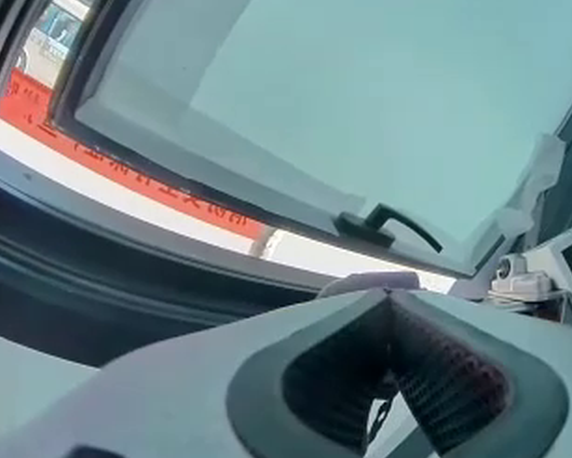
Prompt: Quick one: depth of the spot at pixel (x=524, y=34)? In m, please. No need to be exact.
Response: 0.28 metres

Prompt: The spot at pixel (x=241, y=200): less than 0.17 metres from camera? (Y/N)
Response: N

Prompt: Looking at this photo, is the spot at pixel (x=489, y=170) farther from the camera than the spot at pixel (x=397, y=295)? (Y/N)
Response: Y

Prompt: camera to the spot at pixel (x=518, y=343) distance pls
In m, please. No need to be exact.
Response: 0.06 metres

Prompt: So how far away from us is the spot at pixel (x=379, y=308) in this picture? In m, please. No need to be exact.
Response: 0.10 metres

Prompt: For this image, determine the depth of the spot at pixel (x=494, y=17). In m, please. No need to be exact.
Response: 0.26 metres

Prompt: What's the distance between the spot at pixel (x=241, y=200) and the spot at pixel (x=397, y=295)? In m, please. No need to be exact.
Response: 0.25 metres

